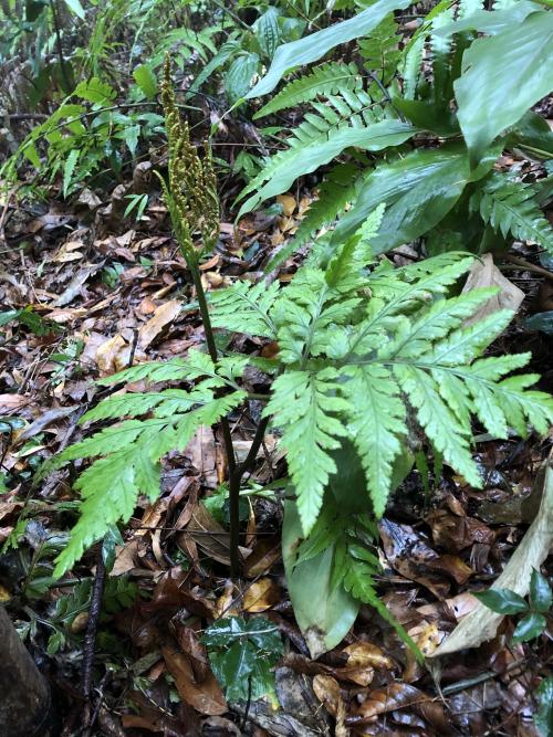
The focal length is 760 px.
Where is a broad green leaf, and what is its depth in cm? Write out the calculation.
Pixel: (329, 154)
Endpoints: (238, 213), (406, 123)
Size in the image = sqrt((406 - 238)^2 + (213 - 123)^2) = 191 px
Real size ≈ 18.9 cm
Depth = focal length * real size / size in the image = 760 * 18.9 / 191 = 75.2 cm
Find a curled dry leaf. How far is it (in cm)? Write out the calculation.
Pixel: (386, 702)
Endpoints: (347, 719), (418, 690)
Size in the image = sqrt((418 - 347)^2 + (719 - 690)^2) = 77 px
Real size ≈ 6.2 cm
Depth = focal length * real size / size in the image = 760 * 6.2 / 77 = 61.2 cm
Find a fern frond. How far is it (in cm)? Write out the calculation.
Pixel: (129, 469)
Endpoints: (54, 572), (242, 391)
Size in the image = sqrt((242 - 54)^2 + (572 - 391)^2) = 261 px
Real size ≈ 18.3 cm
Depth = focal length * real size / size in the image = 760 * 18.3 / 261 = 53.3 cm
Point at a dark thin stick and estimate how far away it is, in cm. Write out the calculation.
Pixel: (93, 629)
Endpoints: (86, 722), (100, 547)
Size in the image = sqrt((100 - 86)^2 + (722 - 547)^2) = 176 px
Real size ≈ 14.7 cm
Depth = focal length * real size / size in the image = 760 * 14.7 / 176 = 63.5 cm
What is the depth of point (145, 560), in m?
0.75
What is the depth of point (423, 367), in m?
0.54
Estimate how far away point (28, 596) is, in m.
0.69
